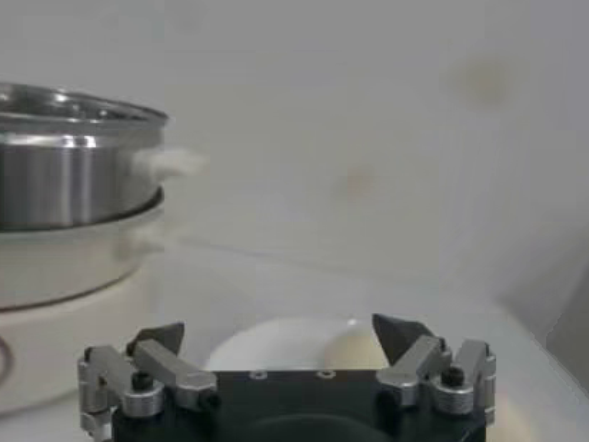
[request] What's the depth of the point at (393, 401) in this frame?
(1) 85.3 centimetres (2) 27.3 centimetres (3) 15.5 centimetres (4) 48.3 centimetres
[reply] 3
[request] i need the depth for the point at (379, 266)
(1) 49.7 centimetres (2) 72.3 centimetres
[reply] 2
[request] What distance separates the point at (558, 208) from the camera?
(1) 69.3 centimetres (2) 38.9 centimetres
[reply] 1
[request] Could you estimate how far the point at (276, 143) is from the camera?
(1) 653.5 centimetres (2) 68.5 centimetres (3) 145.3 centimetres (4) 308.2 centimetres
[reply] 2
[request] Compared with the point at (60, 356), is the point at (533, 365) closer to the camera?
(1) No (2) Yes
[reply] 1
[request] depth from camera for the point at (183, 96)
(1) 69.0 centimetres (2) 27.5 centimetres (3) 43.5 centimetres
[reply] 1
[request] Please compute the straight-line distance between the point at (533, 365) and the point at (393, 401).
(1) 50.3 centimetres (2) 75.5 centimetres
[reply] 1
